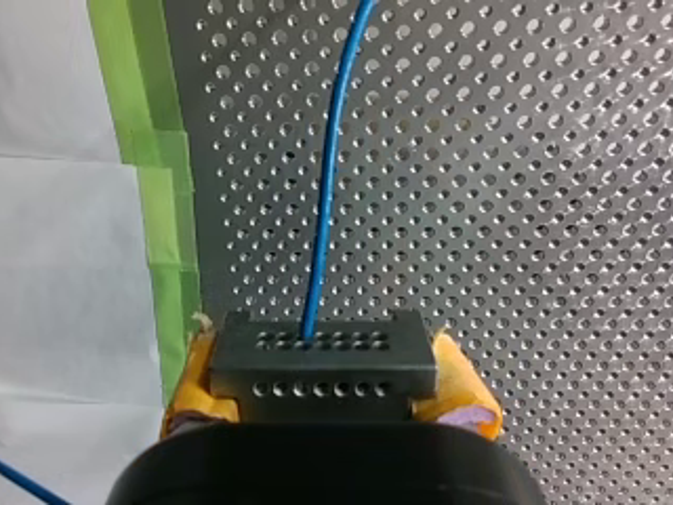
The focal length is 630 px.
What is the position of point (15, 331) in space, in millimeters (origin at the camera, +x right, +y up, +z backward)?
(-289, -71, -560)

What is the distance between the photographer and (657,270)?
1.563 feet

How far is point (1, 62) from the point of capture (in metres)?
0.437

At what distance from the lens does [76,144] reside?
46.0 cm

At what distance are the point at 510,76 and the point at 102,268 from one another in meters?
0.341

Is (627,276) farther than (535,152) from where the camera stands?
Yes

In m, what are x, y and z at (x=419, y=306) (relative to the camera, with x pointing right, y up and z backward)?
(0.066, -0.043, -0.504)

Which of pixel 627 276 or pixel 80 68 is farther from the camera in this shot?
pixel 627 276

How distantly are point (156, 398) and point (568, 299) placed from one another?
362 mm

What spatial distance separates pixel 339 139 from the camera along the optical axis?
1.459ft

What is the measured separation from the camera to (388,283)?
49.5 centimetres

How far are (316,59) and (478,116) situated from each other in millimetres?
114

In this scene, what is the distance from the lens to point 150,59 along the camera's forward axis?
42.7 centimetres

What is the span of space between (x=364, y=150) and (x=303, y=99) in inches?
2.15

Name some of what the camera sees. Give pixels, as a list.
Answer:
- blue cable (333, 167)
- black connector (322, 365)

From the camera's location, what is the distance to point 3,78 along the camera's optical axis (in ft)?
1.452

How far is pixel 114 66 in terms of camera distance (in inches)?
16.95

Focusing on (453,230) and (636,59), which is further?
(453,230)
